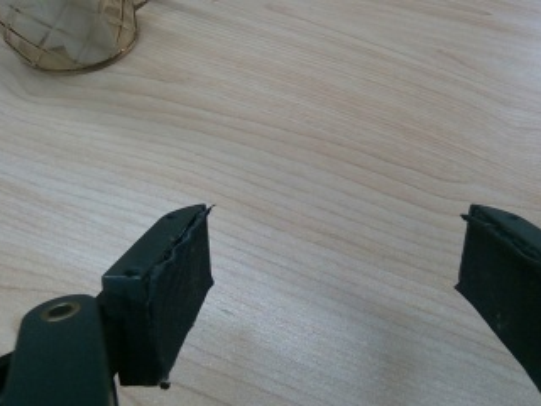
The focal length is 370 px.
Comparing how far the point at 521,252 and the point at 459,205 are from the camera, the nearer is the point at 521,252.
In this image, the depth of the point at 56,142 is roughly nineteen centimetres.
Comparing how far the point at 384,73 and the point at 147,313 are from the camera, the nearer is the point at 147,313.
